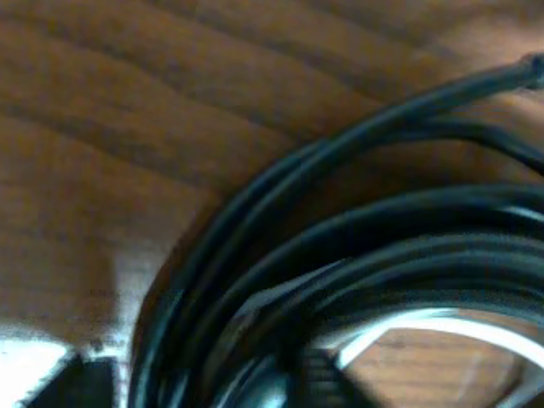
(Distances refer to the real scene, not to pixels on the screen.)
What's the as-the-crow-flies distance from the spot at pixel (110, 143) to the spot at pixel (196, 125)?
16 mm
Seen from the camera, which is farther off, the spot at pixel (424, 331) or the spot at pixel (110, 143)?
The spot at pixel (424, 331)
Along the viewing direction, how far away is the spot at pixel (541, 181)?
126 mm
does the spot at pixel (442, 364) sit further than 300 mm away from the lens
Nope
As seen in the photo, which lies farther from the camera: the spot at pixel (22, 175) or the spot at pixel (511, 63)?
The spot at pixel (511, 63)
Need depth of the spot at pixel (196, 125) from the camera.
95 mm
